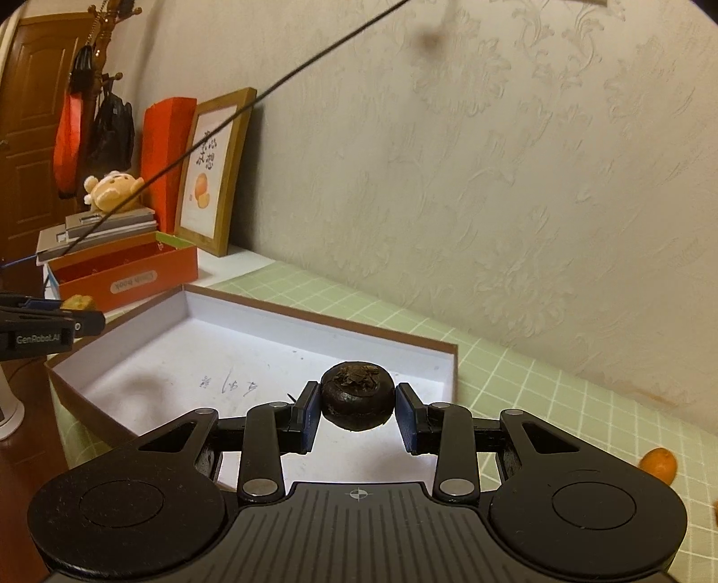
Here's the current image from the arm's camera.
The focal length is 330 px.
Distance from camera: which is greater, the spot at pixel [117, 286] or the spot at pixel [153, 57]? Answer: the spot at pixel [153, 57]
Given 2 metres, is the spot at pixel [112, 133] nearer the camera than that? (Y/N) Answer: Y
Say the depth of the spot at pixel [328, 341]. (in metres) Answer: 0.344 metres
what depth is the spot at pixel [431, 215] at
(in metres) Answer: 0.444 metres
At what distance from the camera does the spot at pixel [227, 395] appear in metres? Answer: 0.274 metres
